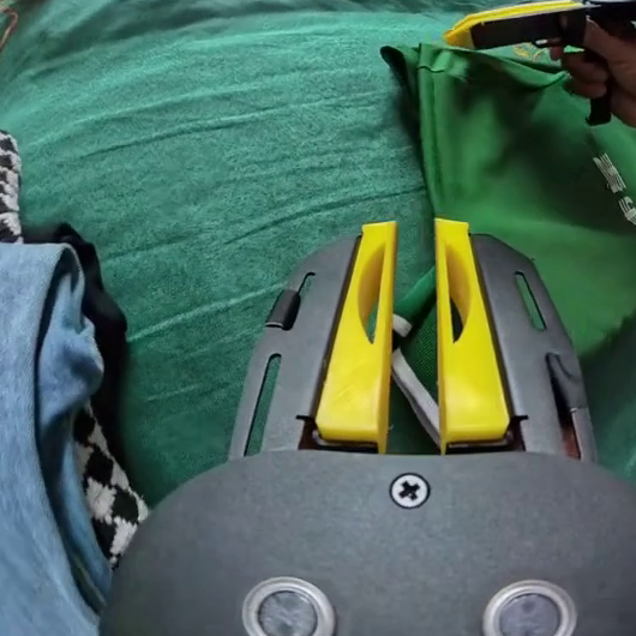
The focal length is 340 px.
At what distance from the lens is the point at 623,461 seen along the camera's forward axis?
19.7cm

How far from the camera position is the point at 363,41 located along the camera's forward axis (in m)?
0.26

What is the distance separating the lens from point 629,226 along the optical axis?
0.739 ft

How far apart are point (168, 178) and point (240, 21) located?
0.20 metres

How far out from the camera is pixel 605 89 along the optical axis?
0.16 meters

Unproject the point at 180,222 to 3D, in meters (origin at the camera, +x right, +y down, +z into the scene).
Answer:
(-0.097, -0.059, 0.223)

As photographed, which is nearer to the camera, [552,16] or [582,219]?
[552,16]

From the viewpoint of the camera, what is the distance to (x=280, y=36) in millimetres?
258

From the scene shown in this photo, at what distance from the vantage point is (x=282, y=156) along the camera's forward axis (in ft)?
0.76

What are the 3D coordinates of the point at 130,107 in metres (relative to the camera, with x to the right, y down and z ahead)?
(-0.173, -0.160, 0.236)

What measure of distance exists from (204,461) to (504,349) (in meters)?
0.19

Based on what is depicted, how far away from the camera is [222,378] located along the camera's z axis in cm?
21.0

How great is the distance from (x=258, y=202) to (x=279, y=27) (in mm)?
213

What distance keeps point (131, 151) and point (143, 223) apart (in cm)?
6.6

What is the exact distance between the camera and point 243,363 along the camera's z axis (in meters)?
0.21

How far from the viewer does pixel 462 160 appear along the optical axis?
0.712 ft

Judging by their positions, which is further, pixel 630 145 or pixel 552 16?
pixel 630 145

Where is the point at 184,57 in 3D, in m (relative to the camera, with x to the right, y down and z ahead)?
(-0.145, -0.226, 0.251)

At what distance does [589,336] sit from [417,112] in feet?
0.78

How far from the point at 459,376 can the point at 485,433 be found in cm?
1.5
